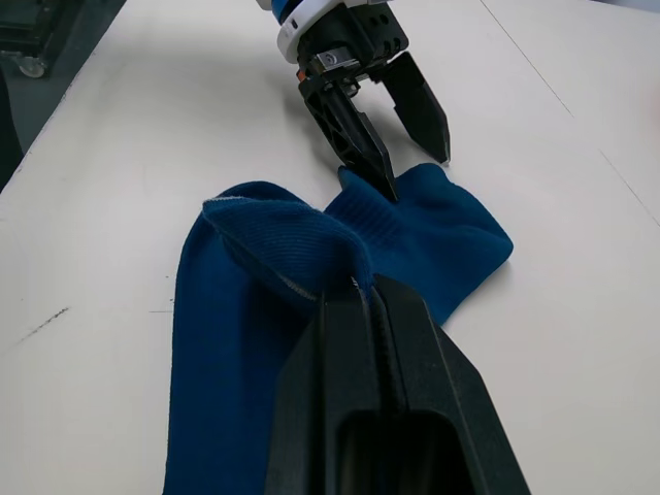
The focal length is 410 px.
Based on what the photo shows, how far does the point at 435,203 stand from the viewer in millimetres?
220

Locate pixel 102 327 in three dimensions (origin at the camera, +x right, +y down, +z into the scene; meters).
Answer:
(-0.087, 0.030, 0.152)

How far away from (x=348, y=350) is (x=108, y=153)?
7.80 inches

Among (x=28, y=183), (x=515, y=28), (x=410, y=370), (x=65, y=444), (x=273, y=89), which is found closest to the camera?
(x=410, y=370)

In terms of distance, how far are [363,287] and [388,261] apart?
109mm

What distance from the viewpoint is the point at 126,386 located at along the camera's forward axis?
141mm

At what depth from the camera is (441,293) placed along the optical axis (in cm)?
18.8

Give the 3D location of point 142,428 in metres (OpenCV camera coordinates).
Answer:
(-0.063, 0.060, 0.133)

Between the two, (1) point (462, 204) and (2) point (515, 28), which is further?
(2) point (515, 28)

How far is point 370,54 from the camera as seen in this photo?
217 millimetres

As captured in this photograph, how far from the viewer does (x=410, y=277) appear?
0.188 meters

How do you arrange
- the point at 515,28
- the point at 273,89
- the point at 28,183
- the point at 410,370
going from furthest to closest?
1. the point at 515,28
2. the point at 273,89
3. the point at 28,183
4. the point at 410,370

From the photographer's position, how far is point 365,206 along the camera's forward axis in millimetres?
199

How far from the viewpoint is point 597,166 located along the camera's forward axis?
29.8cm

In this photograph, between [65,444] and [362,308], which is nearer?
[362,308]

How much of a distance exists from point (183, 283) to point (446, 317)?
0.375 feet

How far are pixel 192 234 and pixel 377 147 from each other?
104mm

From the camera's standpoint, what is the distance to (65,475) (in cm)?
12.2

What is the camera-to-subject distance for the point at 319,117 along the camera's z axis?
0.228 metres

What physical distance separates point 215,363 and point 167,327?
0.028 m

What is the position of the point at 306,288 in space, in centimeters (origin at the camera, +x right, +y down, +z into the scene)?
(-0.6, 1.0, 9.9)

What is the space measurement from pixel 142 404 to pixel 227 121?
16.8 cm
